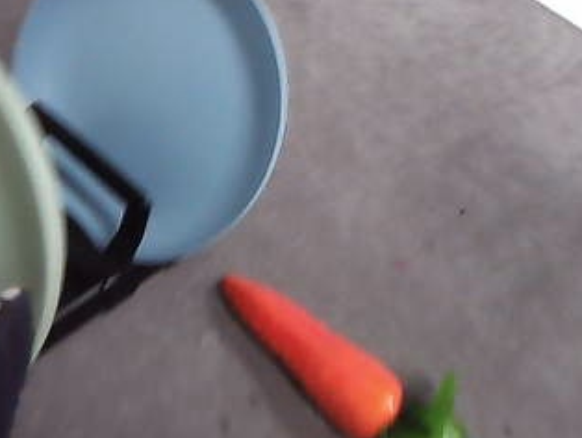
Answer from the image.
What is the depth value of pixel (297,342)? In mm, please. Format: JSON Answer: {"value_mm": 530}
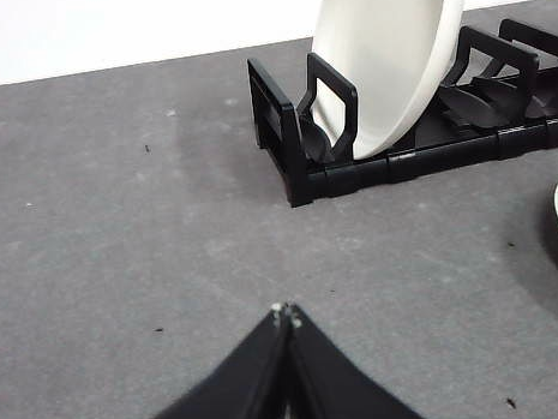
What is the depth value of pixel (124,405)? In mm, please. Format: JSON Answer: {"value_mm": 266}
